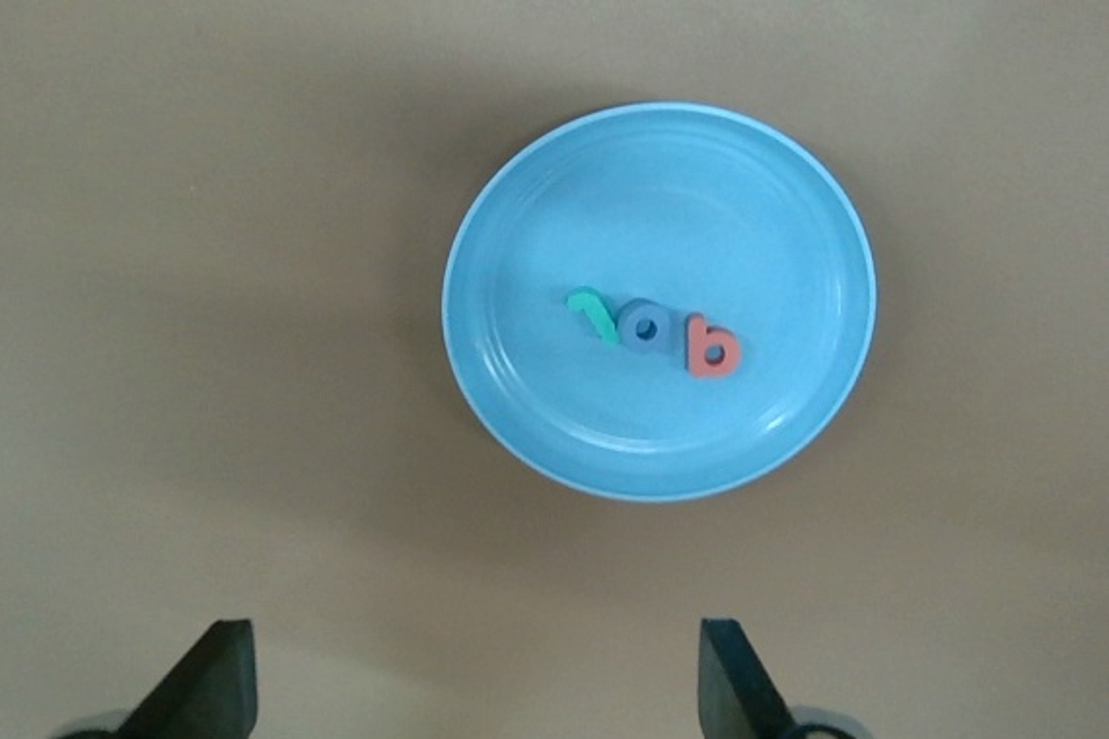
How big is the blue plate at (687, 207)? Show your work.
Physical size ≈ 19.6 cm
Opposite edges: (444, 302), (874, 302)
Size in the image = 874 − 444 = 430 px
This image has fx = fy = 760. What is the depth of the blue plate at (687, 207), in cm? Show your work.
Depth = focal length × physical size / size in the image = 760 × 19.6 / 430 = 34.6 cm
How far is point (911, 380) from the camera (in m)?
0.38
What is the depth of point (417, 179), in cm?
35.4
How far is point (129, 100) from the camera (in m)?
0.35
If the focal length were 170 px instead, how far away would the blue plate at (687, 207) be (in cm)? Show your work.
Depth = focal length × physical size / size in the image = 170 × 19.6 / 430 = 7.7 cm
